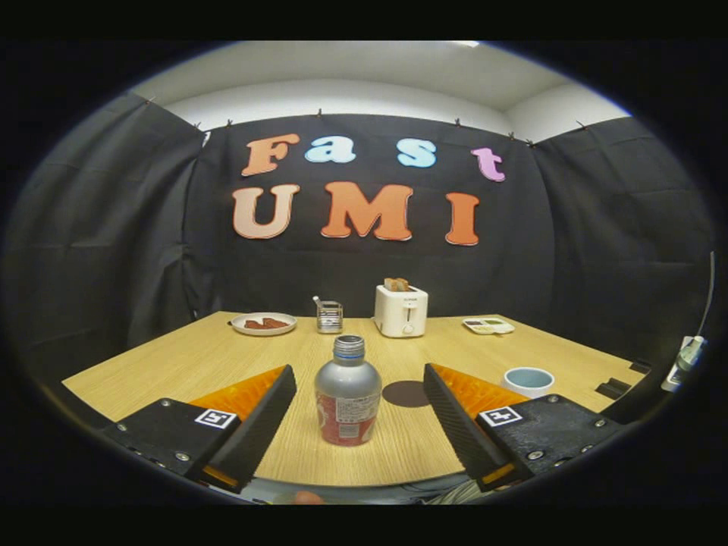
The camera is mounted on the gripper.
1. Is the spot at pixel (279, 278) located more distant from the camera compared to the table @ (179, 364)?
Yes
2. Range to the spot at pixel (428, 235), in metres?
0.866 metres
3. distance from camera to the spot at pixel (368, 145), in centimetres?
85.4 centimetres
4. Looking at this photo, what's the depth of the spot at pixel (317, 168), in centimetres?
85.5 centimetres
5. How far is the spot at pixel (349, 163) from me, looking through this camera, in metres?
0.856 metres
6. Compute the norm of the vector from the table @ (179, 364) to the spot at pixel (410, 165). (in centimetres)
99.8 centimetres
